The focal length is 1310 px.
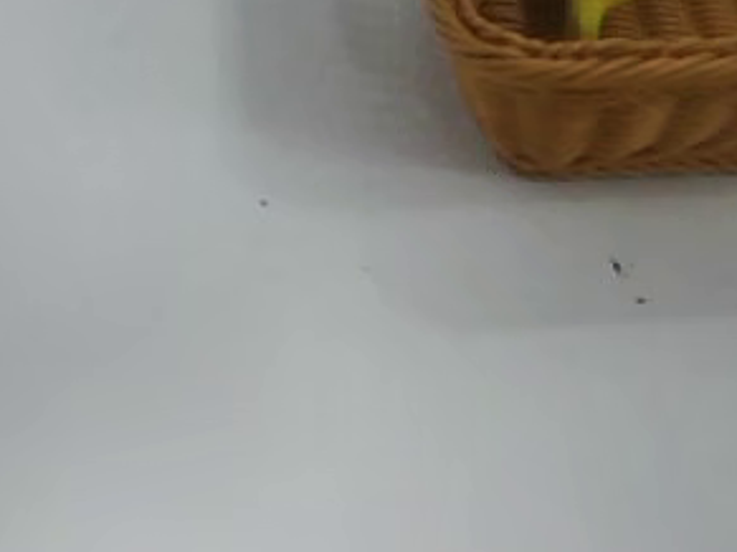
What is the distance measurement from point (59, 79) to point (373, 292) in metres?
0.124

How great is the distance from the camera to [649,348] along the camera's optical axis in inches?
14.04

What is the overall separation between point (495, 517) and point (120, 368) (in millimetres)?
105

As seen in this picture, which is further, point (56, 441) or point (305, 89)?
point (305, 89)

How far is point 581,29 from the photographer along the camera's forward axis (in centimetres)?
40.0

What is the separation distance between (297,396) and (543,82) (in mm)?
102

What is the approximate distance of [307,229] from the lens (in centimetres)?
37.7

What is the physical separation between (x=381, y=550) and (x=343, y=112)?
14.8cm

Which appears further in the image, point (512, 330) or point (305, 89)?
point (305, 89)

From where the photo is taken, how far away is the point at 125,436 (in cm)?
33.3

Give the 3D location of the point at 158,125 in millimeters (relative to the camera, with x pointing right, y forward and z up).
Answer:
(-63, 399, 45)

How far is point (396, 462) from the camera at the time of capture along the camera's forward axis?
0.332 meters

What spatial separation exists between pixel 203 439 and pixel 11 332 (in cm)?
6.1

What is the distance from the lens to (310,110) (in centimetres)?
40.7

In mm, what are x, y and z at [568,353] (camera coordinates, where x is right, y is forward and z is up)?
(55, 354, -21)

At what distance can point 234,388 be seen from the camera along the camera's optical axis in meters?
0.343

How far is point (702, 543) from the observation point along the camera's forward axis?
12.67 inches

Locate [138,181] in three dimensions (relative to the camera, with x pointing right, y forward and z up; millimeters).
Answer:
(-67, 385, 28)

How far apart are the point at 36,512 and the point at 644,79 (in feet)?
0.601

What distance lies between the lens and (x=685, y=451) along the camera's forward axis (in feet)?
1.106

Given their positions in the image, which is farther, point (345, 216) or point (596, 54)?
point (345, 216)
